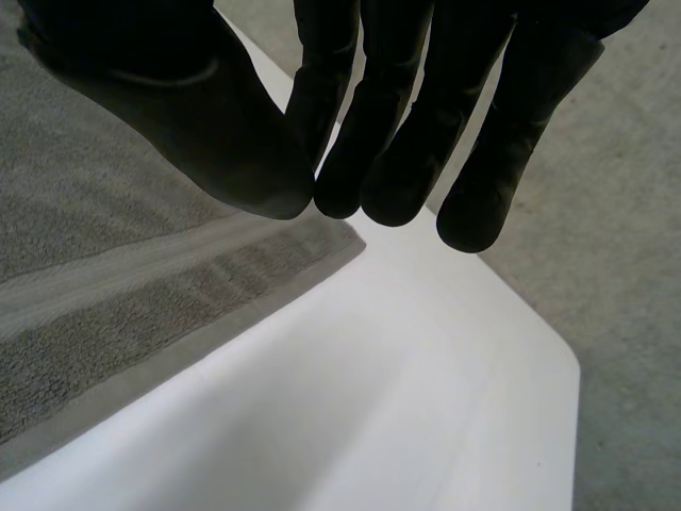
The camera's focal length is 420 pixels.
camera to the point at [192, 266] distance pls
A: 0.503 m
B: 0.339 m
B
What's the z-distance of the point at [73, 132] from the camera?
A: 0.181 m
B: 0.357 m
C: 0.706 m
B
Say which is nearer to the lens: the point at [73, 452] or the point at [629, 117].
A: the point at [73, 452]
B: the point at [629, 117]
A
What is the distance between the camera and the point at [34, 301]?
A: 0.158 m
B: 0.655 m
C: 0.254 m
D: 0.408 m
C
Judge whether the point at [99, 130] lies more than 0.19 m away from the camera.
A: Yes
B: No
A
